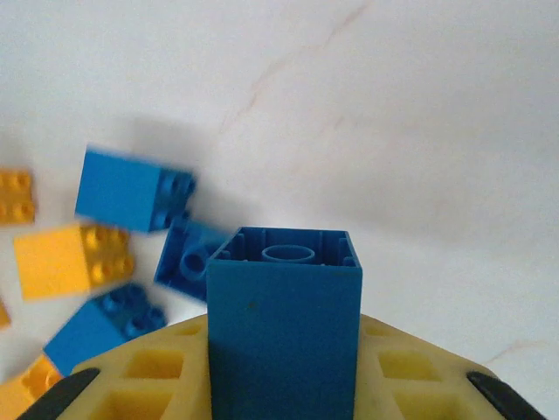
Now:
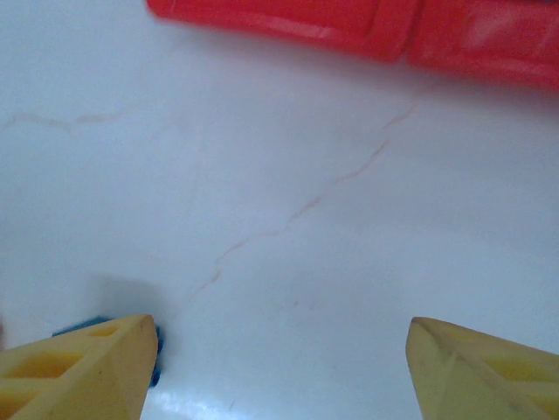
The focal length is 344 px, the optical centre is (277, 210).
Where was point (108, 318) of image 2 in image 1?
[140, 156]
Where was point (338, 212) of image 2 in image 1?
[385, 19]
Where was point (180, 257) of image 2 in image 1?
[214, 85]
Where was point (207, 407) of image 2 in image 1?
hidden
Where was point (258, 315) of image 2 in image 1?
[298, 138]
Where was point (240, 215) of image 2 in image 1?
[278, 33]
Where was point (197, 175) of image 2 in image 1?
out of view
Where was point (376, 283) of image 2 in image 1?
[428, 92]
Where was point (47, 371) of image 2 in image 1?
on the gripper
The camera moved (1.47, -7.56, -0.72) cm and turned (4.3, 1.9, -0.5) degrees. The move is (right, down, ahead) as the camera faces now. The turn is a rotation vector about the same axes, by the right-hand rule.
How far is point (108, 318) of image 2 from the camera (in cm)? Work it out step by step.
Match in image 1: (140, 156)
Lens distortion: small
With the camera's turn undone = (140, 156) rotated by (-4.3, -1.9, 0.5) degrees = (128, 180)
Disparity in y = 180 - 318 = -138 px
Pixels from centre = 180 - 210 = -30 px
Depth = (focal length * move down - pixels from centre * move ahead) / disparity = (344 * (-7.56) - (-30) * (-0.72)) / (-138) = (-2600.64 - 21.6) / (-138) = -2622.24 / (-138) = 19.0 cm
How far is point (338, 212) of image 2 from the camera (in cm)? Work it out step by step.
Match in image 1: (385, 19)
Lens distortion: small
With the camera's turn undone = (385, 19) rotated by (-4.3, -1.9, 0.5) degrees = (370, 54)
Disparity in y = 54 - 212 = -158 px
Pixels from centre = 54 - 210 = -156 px
Depth = (focal length * move down - pixels from centre * move ahead) / disparity = (344 * (-7.56) - (-156) * (-0.72)) / (-158) = (-2600.64 - 112.32) / (-158) = -2712.96 / (-158) = 17.2 cm
